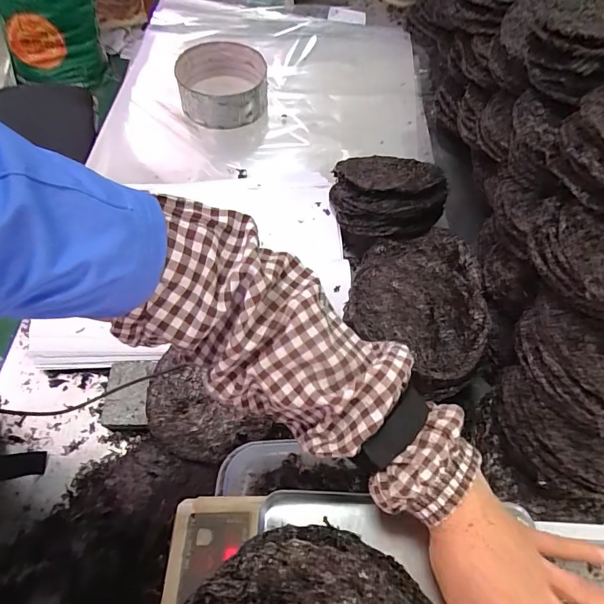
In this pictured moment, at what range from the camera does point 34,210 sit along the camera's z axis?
0.662ft

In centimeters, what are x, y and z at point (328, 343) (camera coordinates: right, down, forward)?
(1.8, 2.7, 28.2)

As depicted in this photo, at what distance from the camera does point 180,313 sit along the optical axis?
274 millimetres

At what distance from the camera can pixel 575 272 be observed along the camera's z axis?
19.30 inches

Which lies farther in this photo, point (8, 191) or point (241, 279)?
point (241, 279)

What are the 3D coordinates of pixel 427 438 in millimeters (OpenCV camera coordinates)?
(84, 92, 283)

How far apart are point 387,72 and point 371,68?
4.2 cm

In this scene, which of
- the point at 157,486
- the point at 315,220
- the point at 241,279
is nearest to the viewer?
the point at 241,279

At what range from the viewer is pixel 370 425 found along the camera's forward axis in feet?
0.896

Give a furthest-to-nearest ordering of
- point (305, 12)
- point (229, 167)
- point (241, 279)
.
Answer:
1. point (305, 12)
2. point (229, 167)
3. point (241, 279)

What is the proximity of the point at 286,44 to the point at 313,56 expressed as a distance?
9.8 cm

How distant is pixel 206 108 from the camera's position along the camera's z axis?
3.003 ft

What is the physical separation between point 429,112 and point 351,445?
3.109 feet

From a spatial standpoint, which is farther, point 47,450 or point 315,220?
point 315,220

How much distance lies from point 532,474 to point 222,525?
42.3cm

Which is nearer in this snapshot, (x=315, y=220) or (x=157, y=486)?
(x=157, y=486)

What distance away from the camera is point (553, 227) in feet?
1.744

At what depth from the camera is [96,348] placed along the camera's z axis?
2.215 ft

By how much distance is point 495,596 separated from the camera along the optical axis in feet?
0.901

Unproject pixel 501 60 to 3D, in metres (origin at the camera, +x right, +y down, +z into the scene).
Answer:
(0.357, -0.431, 0.754)

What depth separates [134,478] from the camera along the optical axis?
1.944ft

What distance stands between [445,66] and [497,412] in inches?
34.88

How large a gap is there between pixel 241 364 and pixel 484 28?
2.949ft
